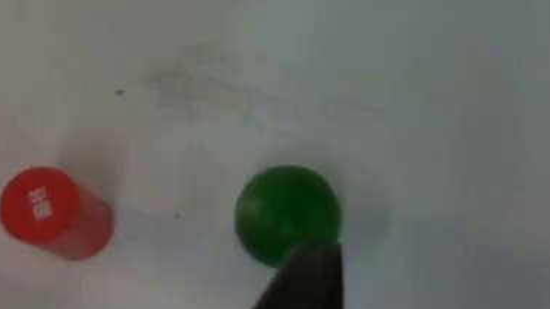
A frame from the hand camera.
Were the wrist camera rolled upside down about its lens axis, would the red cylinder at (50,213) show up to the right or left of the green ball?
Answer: right
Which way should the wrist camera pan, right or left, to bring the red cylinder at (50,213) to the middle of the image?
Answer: left
